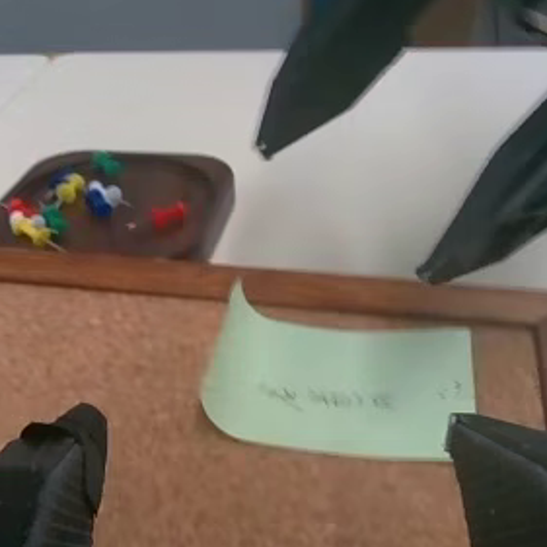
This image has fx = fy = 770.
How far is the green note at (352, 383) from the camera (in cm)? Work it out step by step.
Real size ≈ 7.1 cm
Edge pixels: (212, 355), (474, 409)
Size in pixels = √((474 - 212)² + (409 - 355)²) = 268 px
Distance from the camera = focal length × real size / size in pixels = 770 × 7.1 / 268 = 20.4 cm
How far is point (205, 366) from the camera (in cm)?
21.4
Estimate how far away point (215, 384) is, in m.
0.21
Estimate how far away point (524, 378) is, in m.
0.20
